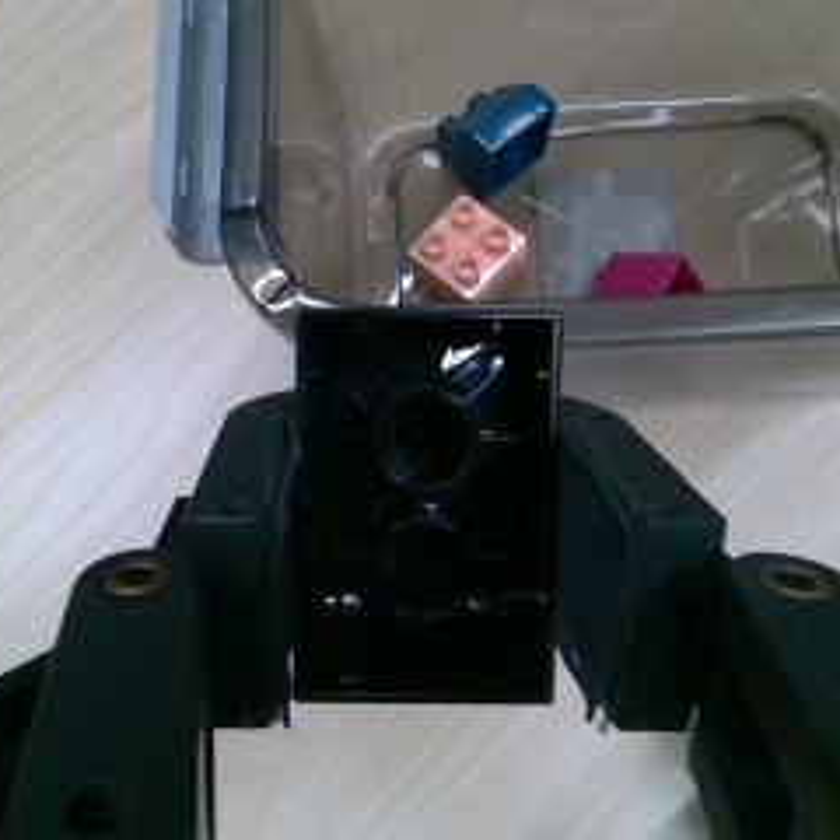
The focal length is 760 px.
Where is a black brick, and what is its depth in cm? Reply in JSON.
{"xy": [425, 509], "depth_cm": 9.5}
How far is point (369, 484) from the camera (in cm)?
9.5
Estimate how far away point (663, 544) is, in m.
0.074
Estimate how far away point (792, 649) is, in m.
0.061
